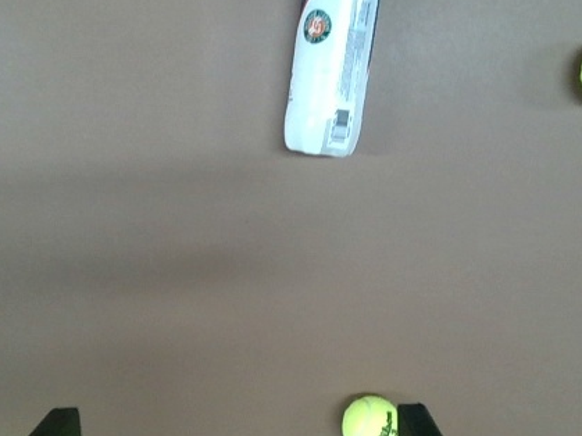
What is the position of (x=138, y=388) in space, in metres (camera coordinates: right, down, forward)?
(-0.186, 0.207, 0.648)

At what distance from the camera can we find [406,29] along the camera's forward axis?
1.806 ft

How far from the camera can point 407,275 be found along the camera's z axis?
0.609 metres

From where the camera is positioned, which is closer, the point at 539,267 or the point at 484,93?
the point at 484,93

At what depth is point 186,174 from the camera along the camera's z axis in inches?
23.16

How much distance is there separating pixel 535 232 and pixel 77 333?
53.9 centimetres

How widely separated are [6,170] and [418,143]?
0.456 metres

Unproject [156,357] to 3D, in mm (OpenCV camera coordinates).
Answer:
(-161, 167, 638)

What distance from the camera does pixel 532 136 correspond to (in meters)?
0.571

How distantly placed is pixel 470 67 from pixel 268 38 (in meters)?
0.210

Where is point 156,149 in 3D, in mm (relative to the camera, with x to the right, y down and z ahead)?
(-147, -75, 583)

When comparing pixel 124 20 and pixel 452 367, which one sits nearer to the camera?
pixel 124 20

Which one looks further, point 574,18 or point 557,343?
point 557,343

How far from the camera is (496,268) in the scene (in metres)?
0.604

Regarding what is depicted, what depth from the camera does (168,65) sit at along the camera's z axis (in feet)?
1.846

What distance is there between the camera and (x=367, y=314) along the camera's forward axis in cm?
62.0

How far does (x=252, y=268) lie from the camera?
61.1 centimetres

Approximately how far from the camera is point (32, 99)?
22.55 inches

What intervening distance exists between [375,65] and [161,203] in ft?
0.899

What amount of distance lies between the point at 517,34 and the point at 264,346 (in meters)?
0.435

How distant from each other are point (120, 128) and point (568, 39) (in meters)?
0.475
